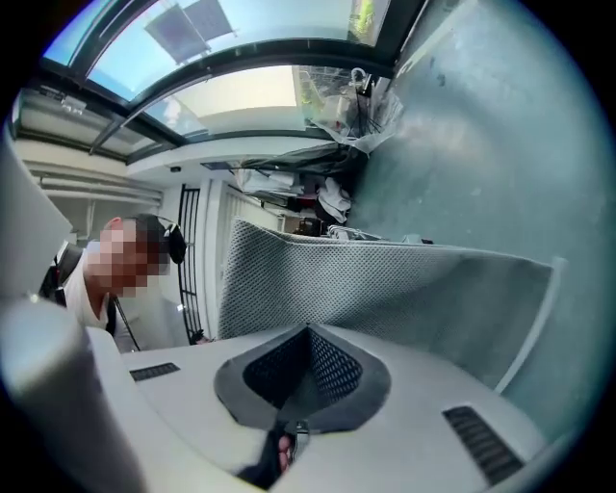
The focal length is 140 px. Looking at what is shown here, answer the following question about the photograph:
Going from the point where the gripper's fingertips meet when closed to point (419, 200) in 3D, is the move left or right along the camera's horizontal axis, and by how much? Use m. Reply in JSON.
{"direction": "right", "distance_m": 0.440}

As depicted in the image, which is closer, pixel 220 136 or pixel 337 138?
pixel 337 138

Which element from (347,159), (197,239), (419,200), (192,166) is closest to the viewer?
(419,200)

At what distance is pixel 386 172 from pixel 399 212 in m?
0.332

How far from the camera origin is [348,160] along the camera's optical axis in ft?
3.793

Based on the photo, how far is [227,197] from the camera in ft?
11.018

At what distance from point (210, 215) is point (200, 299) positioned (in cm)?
208.6

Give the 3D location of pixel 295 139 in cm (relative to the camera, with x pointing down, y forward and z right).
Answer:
(-133.2, 153.9, -13.5)

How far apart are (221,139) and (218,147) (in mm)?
142

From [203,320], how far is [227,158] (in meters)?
3.776

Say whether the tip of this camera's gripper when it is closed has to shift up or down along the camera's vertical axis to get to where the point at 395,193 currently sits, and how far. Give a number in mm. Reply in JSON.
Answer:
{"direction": "up", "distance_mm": 329}

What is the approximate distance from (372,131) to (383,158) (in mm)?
243

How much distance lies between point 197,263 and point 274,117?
3316mm

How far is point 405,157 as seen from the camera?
0.542m

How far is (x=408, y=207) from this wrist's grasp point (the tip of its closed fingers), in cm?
64.8

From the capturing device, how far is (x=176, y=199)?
3.019 m

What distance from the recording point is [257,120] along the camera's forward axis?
4.513 feet

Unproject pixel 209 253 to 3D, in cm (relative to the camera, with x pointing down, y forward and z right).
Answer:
(15.2, 301.3, -225.4)

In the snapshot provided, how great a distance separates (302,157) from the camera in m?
1.278

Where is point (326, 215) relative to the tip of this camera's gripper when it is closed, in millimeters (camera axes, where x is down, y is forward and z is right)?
(-460, 1698, 271)

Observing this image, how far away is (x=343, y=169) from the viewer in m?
1.240

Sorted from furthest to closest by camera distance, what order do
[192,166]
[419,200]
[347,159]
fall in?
[192,166] > [347,159] > [419,200]

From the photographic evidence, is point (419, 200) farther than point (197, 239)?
No

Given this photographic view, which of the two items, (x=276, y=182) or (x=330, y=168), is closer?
(x=330, y=168)

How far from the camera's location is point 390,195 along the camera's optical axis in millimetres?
693

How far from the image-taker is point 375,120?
782mm

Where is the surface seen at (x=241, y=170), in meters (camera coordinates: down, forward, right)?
(-1.016, 1.702, -0.863)
